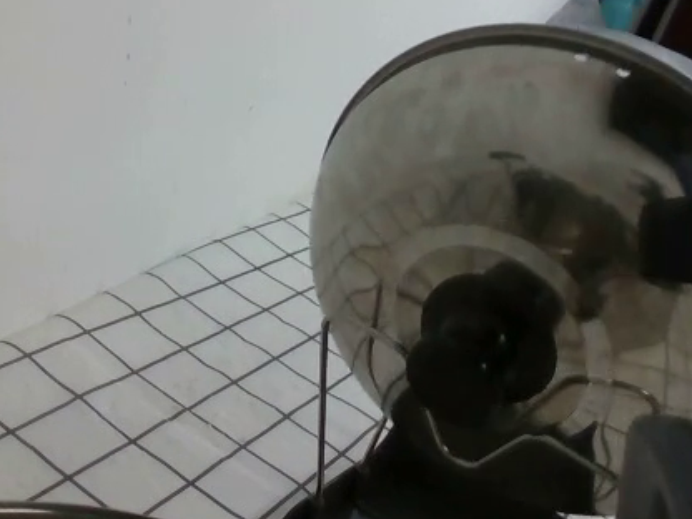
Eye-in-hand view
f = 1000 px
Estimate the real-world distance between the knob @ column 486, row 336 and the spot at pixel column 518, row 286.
Estimated: 22 mm.
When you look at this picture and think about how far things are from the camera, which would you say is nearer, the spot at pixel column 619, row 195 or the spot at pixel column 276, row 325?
The spot at pixel column 619, row 195 is in front.
